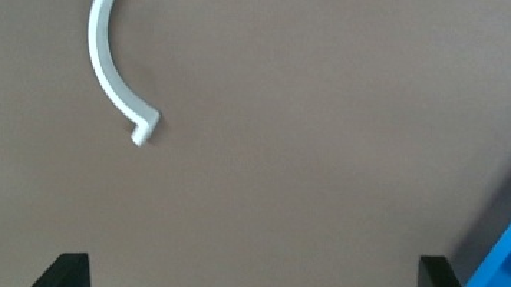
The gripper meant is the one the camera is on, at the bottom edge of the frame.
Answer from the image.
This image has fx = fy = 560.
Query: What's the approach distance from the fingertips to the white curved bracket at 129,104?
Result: Approx. 31.0 centimetres.
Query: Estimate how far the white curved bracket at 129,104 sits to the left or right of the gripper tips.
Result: Best guess: 12.5 centimetres to the left.
